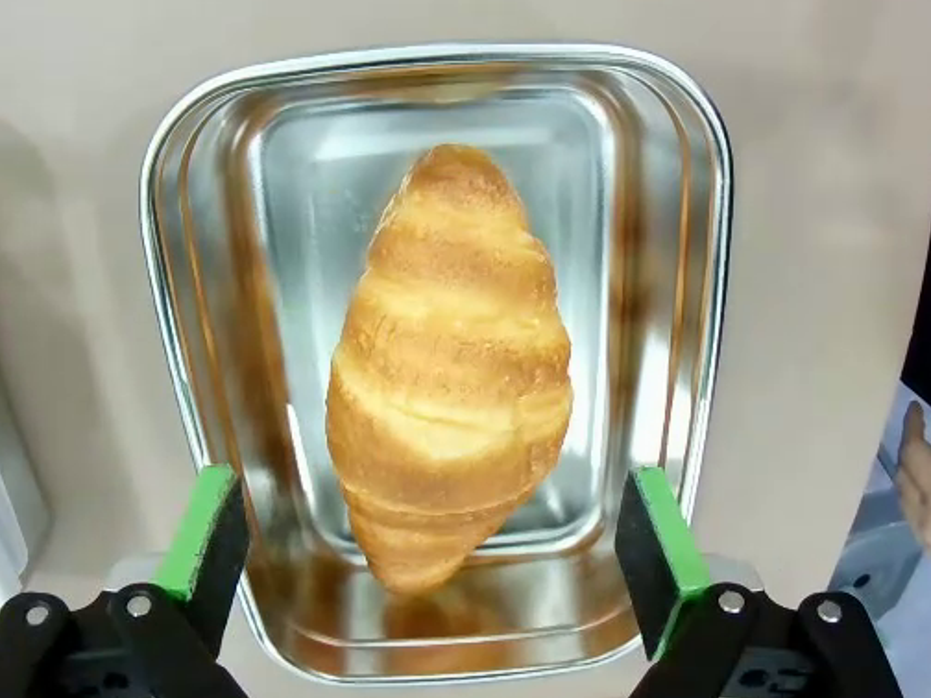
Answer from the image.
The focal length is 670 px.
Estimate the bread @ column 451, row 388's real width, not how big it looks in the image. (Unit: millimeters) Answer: 61
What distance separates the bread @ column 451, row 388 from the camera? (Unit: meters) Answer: 0.16
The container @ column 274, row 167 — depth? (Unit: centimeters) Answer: 19
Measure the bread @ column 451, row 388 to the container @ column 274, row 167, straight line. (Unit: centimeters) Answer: 8
